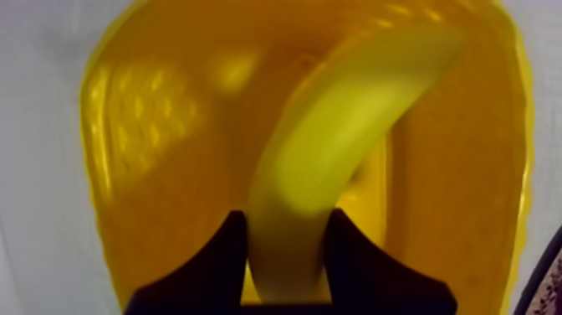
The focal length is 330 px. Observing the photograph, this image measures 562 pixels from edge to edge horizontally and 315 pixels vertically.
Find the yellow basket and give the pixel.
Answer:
[142, 134]

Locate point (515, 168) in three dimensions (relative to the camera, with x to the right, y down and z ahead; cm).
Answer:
(18.1, 0.7, 20.1)

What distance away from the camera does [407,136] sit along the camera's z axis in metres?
0.21

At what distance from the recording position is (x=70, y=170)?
0.836 ft

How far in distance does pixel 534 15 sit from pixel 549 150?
0.11m

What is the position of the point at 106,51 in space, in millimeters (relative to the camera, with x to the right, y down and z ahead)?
(-144, -90, 230)

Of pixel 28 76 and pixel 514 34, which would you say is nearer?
pixel 514 34

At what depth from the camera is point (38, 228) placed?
0.27m

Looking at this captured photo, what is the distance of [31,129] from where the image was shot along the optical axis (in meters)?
0.26

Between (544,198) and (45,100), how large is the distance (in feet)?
1.50

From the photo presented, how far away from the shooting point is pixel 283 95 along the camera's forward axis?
0.696 ft

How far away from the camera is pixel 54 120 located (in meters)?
0.25

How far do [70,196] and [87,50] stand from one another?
0.446 feet

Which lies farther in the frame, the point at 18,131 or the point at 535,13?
the point at 18,131

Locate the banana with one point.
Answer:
[334, 142]

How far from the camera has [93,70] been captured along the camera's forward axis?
0.768 ft

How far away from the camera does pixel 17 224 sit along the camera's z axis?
0.916ft

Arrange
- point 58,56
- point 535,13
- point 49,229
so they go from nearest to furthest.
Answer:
point 535,13
point 58,56
point 49,229
